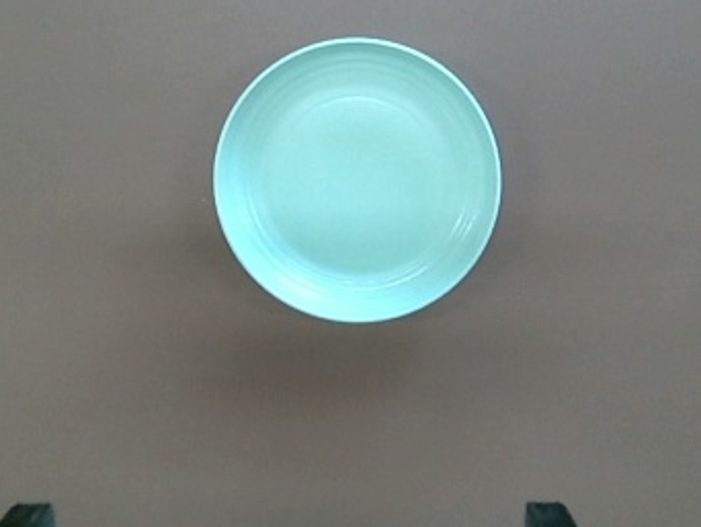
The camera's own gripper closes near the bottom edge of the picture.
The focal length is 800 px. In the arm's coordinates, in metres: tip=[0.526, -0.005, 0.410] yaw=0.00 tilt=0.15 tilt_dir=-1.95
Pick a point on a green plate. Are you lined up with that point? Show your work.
Green plate: at (357, 169)
Going straight down, the gripper lands at: (361, 174)
Gap right in the picture ≈ -0.003 m
Gap up in the picture ≈ 0.004 m
Picture right, in the arm's axes = (cos(yaw), sin(yaw)) = (cos(0.00), sin(0.00)) = (1.000, 0.000)
Picture up, in the arm's axes = (-sin(yaw), cos(yaw)) = (0.000, 1.000)
Move = gap right × picture right + gap up × picture up = -0.003 × (1.000, 0.000) + 0.004 × (0.000, 1.000) = (-0.003, 0.004) m
Target = tip + move = (0.526, -0.005) + (-0.003, 0.004) = (0.523, -0.001) m
Distance to move = √((-0.003)² + 0.004²) = 0.005 m
Lined up (within 0.02 m)? 0.005 < 0.02, so yes
